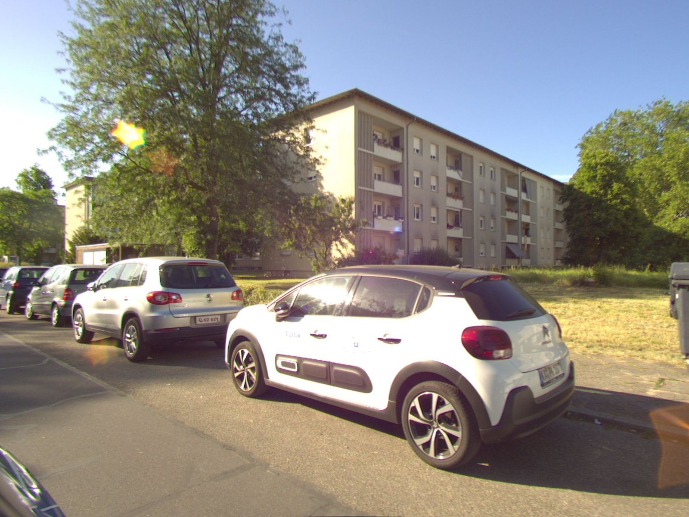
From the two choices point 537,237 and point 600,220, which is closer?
point 600,220

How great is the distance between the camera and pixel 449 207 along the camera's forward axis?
4018 centimetres

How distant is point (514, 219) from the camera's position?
2022 inches

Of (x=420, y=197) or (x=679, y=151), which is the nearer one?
(x=420, y=197)

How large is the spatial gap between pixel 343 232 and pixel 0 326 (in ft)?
56.1

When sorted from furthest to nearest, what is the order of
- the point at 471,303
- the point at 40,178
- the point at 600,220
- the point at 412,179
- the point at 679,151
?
1. the point at 40,178
2. the point at 679,151
3. the point at 600,220
4. the point at 412,179
5. the point at 471,303

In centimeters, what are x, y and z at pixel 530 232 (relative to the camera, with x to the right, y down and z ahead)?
(2431, -323, 5549)

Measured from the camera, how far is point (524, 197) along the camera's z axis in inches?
2119

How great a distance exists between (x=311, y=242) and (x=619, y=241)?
97.0 feet

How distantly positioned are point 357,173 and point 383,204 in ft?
17.6

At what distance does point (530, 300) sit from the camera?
11.4ft

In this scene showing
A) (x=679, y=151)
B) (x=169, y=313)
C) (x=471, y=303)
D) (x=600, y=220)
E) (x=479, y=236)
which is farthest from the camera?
(x=679, y=151)

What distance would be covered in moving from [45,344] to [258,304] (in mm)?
5640

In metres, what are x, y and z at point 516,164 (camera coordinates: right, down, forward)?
(20.31, -10.76, 50.18)

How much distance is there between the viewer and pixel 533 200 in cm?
5657

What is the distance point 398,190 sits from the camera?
34236 millimetres

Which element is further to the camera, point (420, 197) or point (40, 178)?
point (40, 178)

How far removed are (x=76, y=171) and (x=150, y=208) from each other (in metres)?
4.39

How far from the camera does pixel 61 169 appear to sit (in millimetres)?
20376

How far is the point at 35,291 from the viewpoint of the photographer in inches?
482

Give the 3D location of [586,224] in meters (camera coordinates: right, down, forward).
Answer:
(22.47, -3.03, 39.21)

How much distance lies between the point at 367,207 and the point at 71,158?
1832 centimetres

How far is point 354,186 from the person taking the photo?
3013 cm
